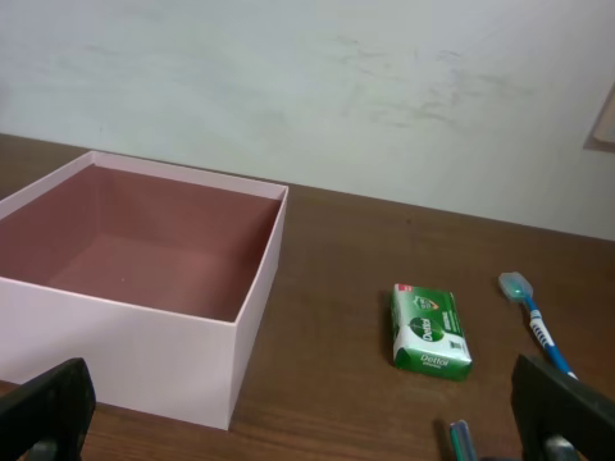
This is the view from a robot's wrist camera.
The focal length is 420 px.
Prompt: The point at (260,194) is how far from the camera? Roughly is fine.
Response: 0.38 m.

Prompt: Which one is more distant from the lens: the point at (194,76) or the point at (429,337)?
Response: The point at (194,76).

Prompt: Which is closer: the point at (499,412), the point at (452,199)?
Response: The point at (499,412).

